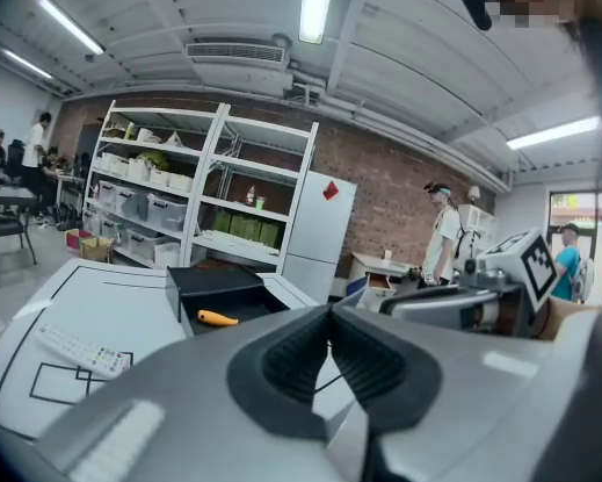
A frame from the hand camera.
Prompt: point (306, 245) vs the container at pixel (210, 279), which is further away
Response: Point (306, 245)

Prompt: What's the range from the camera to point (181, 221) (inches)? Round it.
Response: Approx. 66 inches

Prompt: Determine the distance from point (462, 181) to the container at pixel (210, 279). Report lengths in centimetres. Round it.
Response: Approx. 373 centimetres

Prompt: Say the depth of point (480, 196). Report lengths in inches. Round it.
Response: Approx. 90 inches

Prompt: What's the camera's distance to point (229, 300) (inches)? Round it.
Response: Approx. 18 inches

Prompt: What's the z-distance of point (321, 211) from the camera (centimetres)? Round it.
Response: Approx. 167 centimetres

